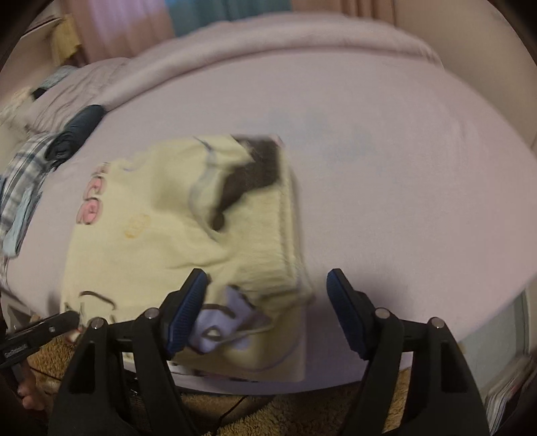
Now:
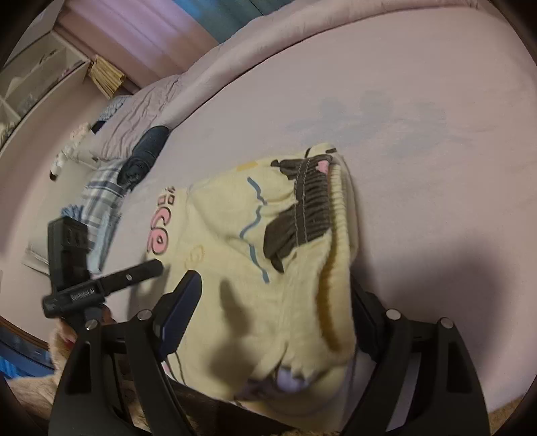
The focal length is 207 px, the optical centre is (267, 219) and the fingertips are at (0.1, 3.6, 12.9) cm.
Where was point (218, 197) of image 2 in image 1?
[165, 163]
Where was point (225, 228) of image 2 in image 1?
[172, 193]
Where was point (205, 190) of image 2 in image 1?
[151, 156]
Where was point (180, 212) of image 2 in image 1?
[119, 180]
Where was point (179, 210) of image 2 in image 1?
[117, 178]
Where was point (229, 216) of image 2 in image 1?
[177, 181]
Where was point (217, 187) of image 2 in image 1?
[165, 154]
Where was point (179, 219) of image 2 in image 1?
[117, 187]
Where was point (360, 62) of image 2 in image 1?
[309, 84]
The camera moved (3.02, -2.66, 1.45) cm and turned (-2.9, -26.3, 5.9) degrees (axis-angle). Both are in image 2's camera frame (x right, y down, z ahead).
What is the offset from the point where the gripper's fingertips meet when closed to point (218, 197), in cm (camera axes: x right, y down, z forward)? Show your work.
Same point in image 1: (165, 163)
Lens distortion: too large to triangulate
Depth by eye: about 16.8 cm
Right of the camera: about -4.1 cm
Down from the camera: about -1.9 cm
From the fingertips = (right, down, depth) - fingertips = (-4.1, -1.9, 16.8) - (0.1, 3.6, 12.9) = (-4.2, -5.5, 3.9) cm
If I closed now, would that point be between the fingertips? no
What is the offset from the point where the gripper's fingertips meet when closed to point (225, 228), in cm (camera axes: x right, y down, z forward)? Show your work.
Same point in image 1: (172, 193)
Lens distortion: too large to triangulate
Depth by eye: about 15.1 cm
Right of the camera = (x - centre x) * depth / focal length = (225 - 267) * 15.1 / 207 = -3.1 cm
Down from the camera = (y - centre y) * depth / focal length = (228 - 219) * 15.1 / 207 = 0.7 cm
From the fingertips = (right, down, depth) - fingertips = (-3.1, 0.7, 15.1) - (0.1, 3.6, 12.9) = (-3.2, -2.9, 2.2) cm
If I closed now, would that point be between the fingertips? no
